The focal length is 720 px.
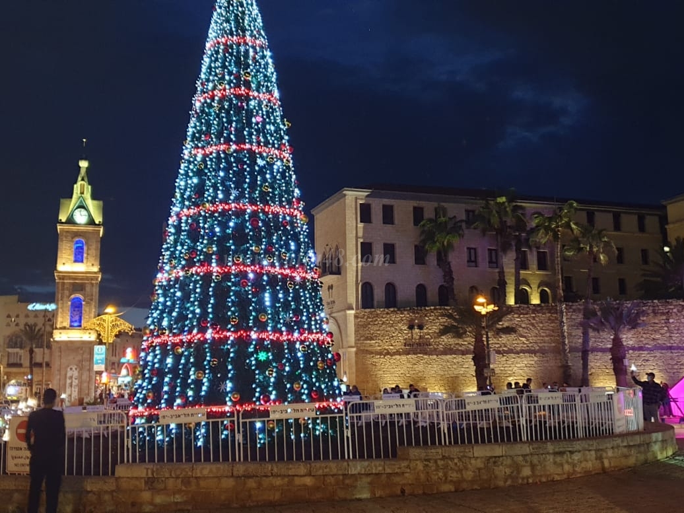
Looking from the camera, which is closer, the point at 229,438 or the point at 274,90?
the point at 229,438

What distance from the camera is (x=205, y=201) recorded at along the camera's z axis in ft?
45.9

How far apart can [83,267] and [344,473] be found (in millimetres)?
60775

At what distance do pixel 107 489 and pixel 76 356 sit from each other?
188ft

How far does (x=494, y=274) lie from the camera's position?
4957 centimetres

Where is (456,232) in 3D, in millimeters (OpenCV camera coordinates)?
(7156, -1496, 45571)

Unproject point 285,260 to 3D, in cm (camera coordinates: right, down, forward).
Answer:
(-113, 8, 1414)

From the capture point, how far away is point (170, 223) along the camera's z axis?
14394 millimetres

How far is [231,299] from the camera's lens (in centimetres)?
1364

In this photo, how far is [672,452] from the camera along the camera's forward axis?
46.3ft

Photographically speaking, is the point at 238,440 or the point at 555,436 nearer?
the point at 238,440

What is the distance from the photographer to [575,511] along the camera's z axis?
349 inches

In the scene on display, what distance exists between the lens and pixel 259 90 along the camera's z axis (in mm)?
14740

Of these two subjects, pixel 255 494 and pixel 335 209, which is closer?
pixel 255 494

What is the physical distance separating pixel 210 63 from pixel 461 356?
106 feet

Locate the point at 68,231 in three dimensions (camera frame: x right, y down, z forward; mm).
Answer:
(-25820, -2377, 66191)

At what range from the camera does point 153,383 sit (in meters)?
13.5

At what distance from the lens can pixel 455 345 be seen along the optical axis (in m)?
44.0

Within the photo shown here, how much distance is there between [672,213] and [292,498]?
52.7m

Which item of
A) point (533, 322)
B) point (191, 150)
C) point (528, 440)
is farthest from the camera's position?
point (533, 322)

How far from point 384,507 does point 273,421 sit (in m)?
3.43

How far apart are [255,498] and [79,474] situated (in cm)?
297

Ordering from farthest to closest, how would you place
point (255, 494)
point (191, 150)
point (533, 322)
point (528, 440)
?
point (533, 322) → point (191, 150) → point (528, 440) → point (255, 494)
